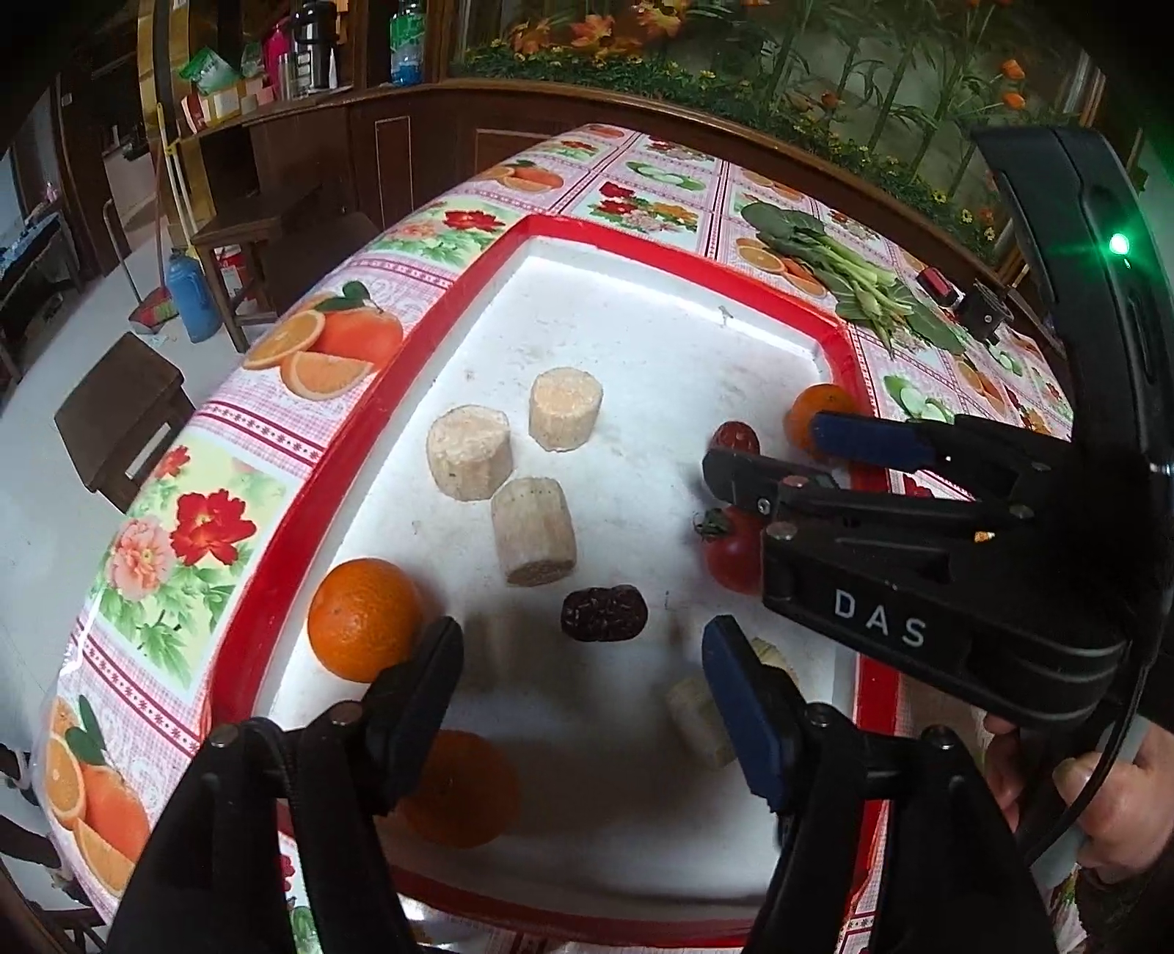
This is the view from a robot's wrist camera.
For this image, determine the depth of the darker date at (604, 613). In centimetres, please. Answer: 13.0cm
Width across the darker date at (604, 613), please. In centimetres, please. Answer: 1.7cm
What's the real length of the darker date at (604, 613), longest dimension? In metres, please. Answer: 0.026m
